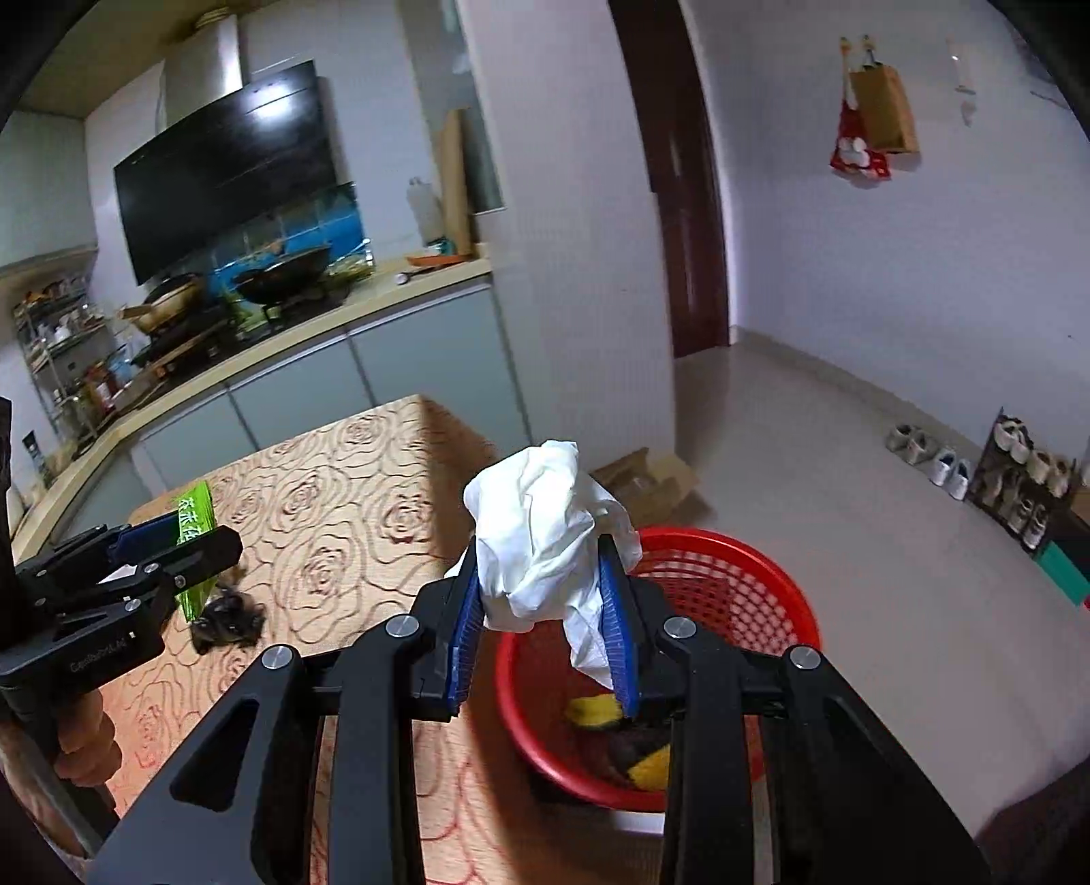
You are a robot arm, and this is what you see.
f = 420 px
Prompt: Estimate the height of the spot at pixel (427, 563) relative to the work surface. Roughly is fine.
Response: 0 millimeters

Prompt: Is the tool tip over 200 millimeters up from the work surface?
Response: no

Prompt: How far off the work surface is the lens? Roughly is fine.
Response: 233 millimeters

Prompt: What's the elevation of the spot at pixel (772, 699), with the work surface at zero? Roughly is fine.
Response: 152 millimeters

